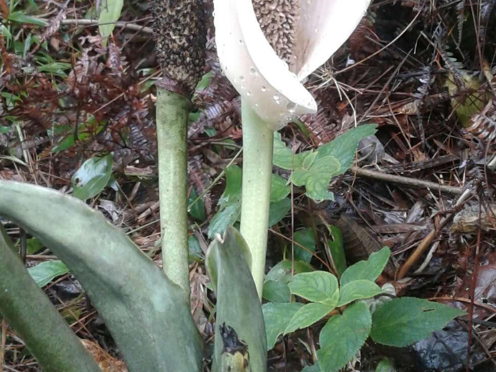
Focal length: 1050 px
How much jaw opening does the serrated green leaf located at 408,320 require? (in cm)
=> 2.7
What depth does the camera see the serrated green leaf located at 408,320 at? (in cm)
=> 61.6
